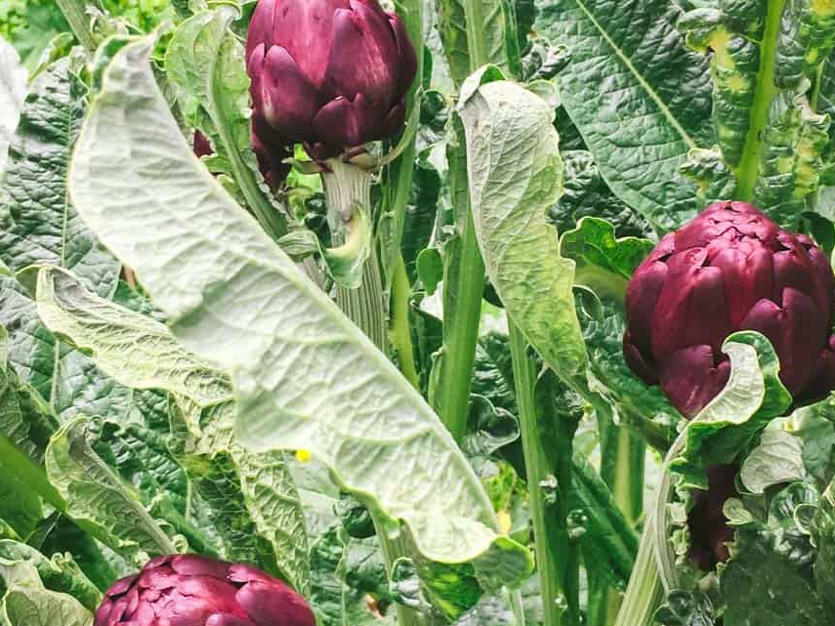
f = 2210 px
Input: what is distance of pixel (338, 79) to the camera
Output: Roughly 79.9 cm.
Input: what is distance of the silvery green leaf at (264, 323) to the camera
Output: Roughly 69.9 cm.
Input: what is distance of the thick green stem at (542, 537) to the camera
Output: Roughly 88.7 cm.
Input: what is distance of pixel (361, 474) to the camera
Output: Roughly 69.8 cm.
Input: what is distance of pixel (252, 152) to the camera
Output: Roughly 83.8 cm.
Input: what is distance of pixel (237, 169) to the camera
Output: Roughly 82.6 cm.
